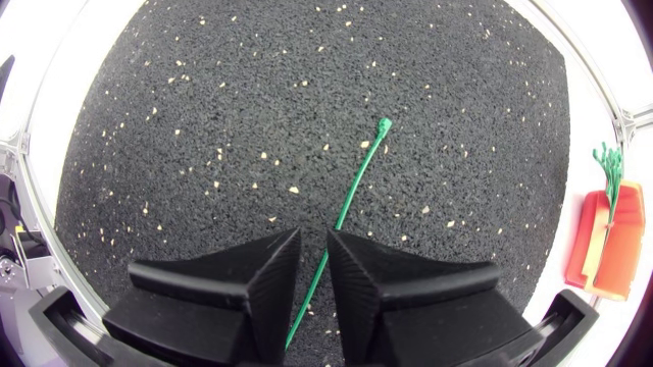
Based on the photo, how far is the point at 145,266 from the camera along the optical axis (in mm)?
38

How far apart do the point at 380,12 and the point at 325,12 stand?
0.050 metres

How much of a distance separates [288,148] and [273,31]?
0.108 metres

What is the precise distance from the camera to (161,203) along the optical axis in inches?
6.40

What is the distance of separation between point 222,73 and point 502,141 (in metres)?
0.252

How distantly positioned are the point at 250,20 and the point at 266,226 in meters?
0.181

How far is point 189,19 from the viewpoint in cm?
17.9

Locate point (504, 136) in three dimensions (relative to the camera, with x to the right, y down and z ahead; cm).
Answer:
(17.2, -3.3, 16.0)

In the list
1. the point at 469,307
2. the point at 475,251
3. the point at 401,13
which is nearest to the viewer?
the point at 469,307

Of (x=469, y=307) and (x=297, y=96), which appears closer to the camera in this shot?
(x=469, y=307)

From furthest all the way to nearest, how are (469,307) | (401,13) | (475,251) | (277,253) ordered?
(401,13) → (475,251) → (277,253) → (469,307)

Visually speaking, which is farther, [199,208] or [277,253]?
[199,208]

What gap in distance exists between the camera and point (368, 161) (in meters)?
0.161

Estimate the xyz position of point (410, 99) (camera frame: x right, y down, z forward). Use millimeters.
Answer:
(73, -57, 164)

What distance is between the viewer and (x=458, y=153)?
6.28 inches

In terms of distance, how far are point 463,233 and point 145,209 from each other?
26.9cm

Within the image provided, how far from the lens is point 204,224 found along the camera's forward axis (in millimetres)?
160

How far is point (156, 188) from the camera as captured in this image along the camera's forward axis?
164 mm

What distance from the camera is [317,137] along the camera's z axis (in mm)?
163

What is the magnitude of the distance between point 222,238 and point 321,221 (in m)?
0.075

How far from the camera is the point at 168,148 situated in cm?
16.6

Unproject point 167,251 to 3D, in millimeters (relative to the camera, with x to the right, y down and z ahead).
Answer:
(-126, 67, 159)
